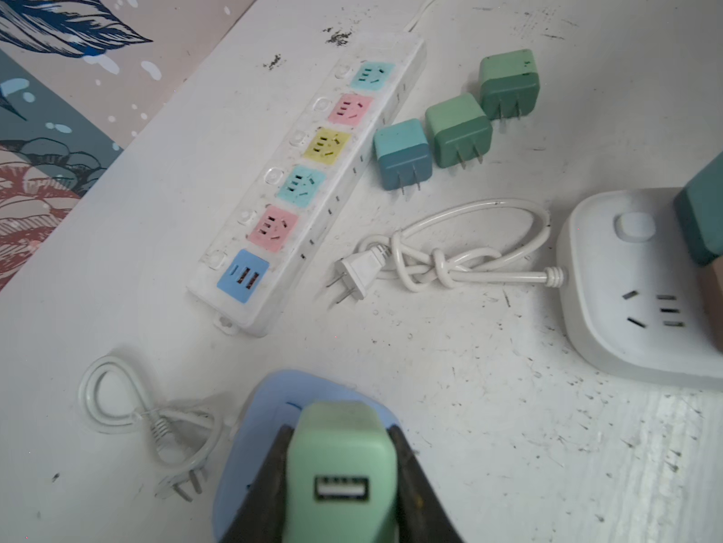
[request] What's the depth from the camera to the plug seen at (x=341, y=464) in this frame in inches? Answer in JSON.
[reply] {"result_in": 2.7}
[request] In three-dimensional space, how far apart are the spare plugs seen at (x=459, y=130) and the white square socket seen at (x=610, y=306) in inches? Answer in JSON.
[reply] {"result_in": 5.9}
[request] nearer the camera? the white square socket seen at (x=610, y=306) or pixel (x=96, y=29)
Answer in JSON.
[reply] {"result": "white square socket seen at (x=610, y=306)"}
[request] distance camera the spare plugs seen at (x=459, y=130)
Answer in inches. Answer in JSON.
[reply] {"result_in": 9.5}
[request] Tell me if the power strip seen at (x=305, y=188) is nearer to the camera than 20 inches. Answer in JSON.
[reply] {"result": true}
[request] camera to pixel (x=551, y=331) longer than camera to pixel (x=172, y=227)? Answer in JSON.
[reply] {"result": false}
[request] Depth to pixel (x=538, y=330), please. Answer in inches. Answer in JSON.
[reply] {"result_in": 7.8}
